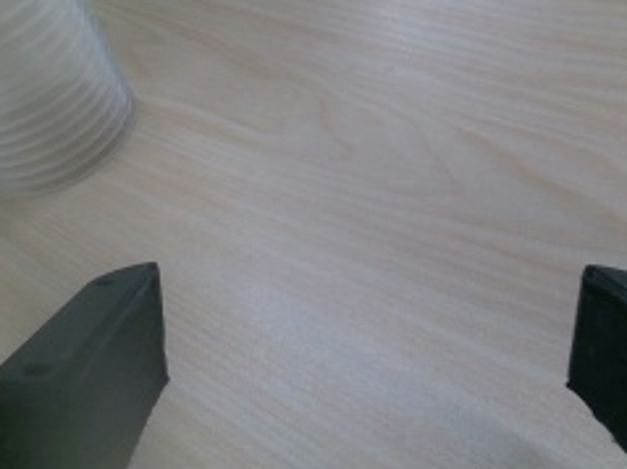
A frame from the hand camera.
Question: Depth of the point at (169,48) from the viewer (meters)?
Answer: 0.254m

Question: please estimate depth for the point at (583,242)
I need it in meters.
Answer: 0.158m

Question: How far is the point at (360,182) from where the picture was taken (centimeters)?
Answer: 18.7cm

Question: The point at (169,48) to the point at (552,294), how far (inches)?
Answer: 7.5in

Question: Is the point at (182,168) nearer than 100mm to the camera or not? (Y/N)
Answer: N

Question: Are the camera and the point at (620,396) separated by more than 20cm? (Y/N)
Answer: N

